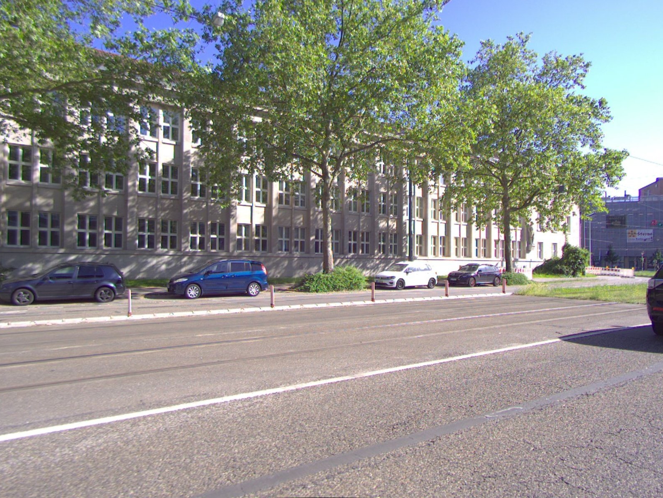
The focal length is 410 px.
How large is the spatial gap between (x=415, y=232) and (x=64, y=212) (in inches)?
1125

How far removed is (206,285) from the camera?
17.4m

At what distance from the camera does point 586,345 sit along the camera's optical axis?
24.8ft

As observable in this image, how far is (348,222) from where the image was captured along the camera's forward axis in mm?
35089

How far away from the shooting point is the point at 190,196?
1097 inches

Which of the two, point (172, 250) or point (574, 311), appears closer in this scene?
point (574, 311)

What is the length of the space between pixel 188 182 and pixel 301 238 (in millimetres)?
9585

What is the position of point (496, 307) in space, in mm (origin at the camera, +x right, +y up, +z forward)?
(5361, -1833, 13344)

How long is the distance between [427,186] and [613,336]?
1294 inches

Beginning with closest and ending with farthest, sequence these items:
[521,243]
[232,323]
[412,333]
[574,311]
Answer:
[412,333] < [232,323] < [574,311] < [521,243]

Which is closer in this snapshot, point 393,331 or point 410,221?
point 393,331

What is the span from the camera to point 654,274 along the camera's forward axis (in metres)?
7.73

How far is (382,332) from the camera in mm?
8727

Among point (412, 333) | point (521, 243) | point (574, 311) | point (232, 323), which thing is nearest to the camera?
point (412, 333)

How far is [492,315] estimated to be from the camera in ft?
38.0

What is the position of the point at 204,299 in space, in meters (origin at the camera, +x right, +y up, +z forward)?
(-5.47, -2.05, 17.38)

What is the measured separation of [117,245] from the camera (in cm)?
2530

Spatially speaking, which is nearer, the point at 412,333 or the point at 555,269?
the point at 412,333

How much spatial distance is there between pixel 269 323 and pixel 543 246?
49.9 metres

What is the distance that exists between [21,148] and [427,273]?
25.1 meters

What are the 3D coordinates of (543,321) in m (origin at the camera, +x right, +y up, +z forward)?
(5.46, -1.78, 10.58)

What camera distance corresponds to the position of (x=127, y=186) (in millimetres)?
25248

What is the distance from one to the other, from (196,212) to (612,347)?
83.1 feet
